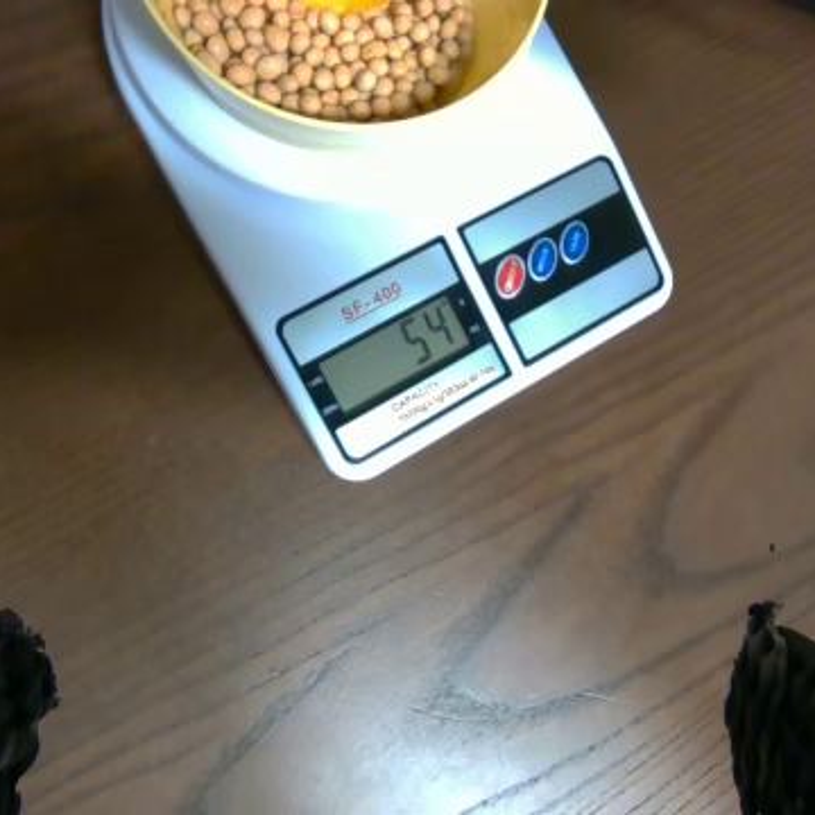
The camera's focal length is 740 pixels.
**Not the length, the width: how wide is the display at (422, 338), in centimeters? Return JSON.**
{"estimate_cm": 1.9}

